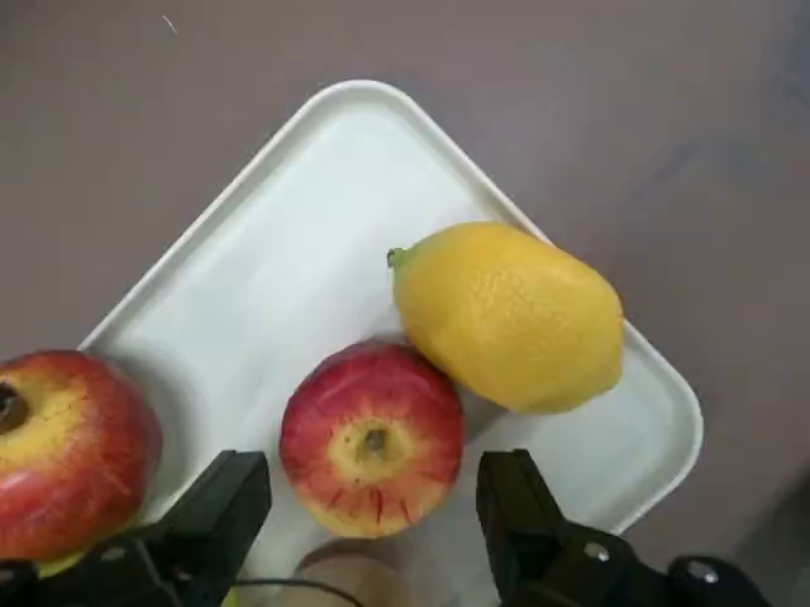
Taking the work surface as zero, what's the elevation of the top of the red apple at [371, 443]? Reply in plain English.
The top of the red apple at [371, 443] is 5.9 centimeters above the work surface.
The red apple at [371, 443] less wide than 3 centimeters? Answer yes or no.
no
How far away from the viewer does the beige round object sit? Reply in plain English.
The beige round object has a depth from the camera of 19.5 centimeters.
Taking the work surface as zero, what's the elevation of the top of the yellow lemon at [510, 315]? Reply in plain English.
Measured up from the work surface, the highest point of the yellow lemon at [510, 315] is at 6.2 centimeters.
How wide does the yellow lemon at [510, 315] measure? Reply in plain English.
Width-wise, the yellow lemon at [510, 315] comes in at 5.4 centimeters.
